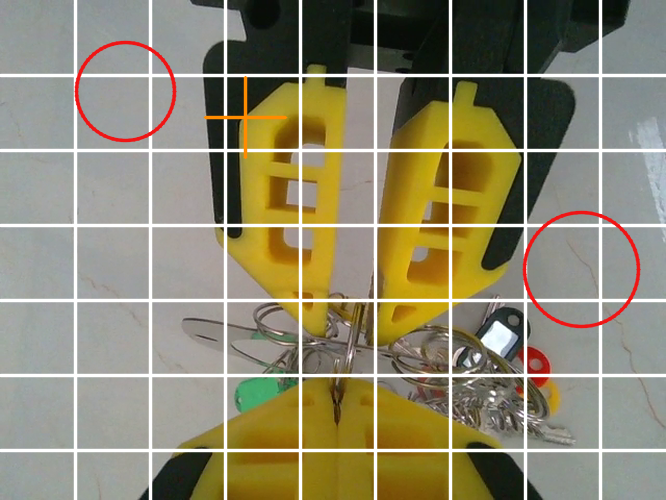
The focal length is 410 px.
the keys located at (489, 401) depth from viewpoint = 20cm.
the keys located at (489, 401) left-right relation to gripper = Right.
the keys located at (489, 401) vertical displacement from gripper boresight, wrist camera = 8cm down.
